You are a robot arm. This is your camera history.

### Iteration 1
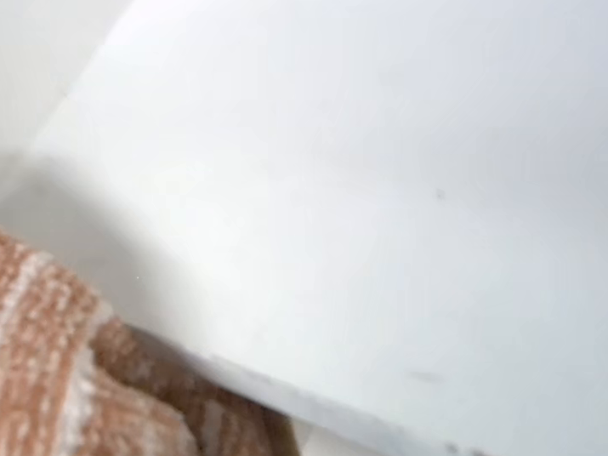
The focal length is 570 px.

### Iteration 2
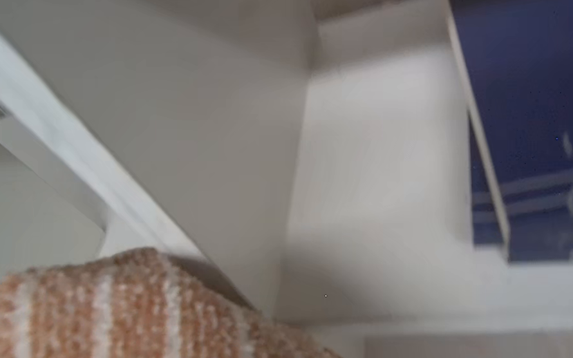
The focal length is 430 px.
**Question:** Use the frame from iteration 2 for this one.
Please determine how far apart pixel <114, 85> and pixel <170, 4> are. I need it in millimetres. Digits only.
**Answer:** 30

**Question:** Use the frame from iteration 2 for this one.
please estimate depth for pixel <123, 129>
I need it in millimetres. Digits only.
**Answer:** 88

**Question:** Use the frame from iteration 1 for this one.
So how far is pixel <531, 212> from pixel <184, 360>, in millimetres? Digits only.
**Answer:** 51

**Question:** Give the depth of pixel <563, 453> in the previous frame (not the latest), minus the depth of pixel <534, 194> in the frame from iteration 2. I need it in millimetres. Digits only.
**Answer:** -29

